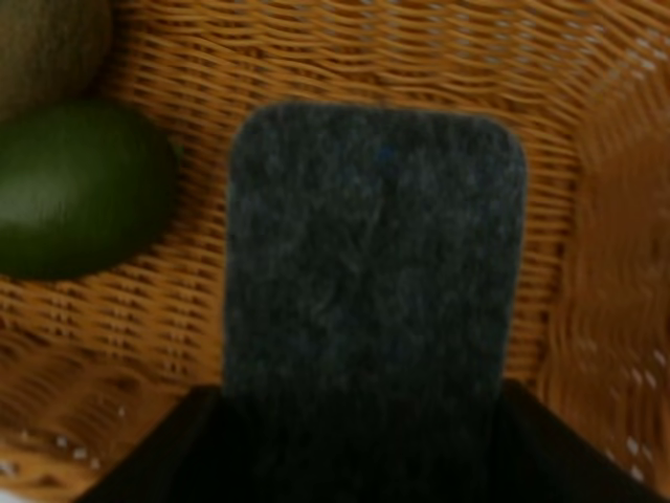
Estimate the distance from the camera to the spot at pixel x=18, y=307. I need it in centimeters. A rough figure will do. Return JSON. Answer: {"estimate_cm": 22}
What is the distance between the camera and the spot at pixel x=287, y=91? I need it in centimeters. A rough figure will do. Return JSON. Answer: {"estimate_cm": 22}
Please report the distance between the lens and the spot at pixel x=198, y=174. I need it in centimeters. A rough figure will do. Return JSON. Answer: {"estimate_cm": 22}
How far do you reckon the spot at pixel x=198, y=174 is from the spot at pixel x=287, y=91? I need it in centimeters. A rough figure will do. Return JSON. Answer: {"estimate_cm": 4}
